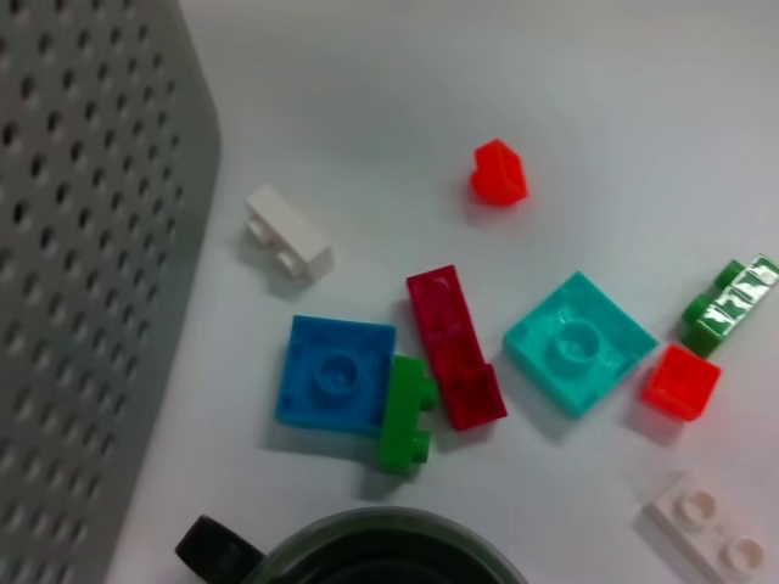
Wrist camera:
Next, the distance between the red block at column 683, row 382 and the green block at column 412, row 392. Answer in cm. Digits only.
7.5
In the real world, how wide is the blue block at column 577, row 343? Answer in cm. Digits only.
3.1
